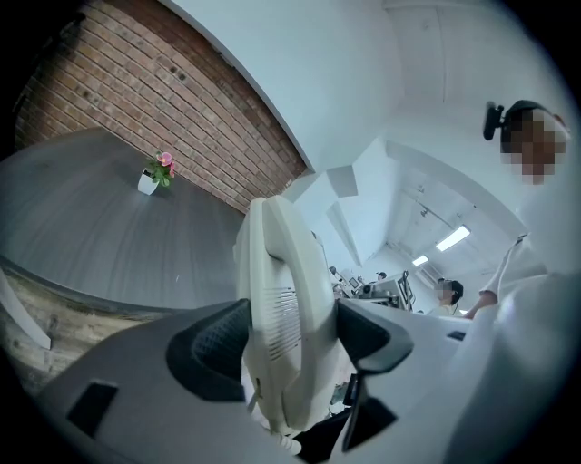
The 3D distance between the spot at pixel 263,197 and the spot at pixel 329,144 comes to 69.3 cm.
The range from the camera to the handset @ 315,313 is 7.4 cm.
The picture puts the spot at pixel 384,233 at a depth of 380.2 cm.
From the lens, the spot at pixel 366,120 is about 94.8 cm away.
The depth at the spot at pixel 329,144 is 95.3 cm.
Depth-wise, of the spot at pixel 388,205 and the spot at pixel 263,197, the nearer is the spot at pixel 263,197.
